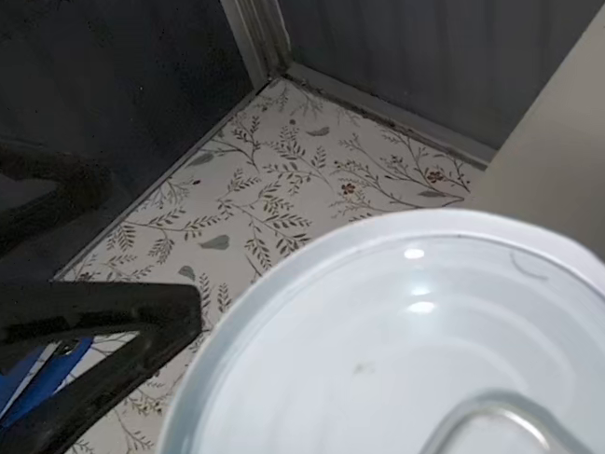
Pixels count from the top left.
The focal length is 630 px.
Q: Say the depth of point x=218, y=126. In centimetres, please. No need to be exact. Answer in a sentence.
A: It's about 85 cm away.
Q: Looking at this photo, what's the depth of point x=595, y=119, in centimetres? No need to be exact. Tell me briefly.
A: 19 cm from the camera.
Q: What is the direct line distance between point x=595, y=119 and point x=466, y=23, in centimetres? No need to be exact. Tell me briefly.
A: Estimated: 44 cm.
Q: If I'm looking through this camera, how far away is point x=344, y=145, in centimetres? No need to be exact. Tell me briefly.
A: Estimated at 71 cm.
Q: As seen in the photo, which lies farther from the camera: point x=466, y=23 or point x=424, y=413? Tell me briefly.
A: Point x=466, y=23.
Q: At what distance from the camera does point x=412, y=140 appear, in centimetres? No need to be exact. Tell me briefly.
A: Maybe 69 cm.
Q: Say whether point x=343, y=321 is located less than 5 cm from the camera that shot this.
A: no
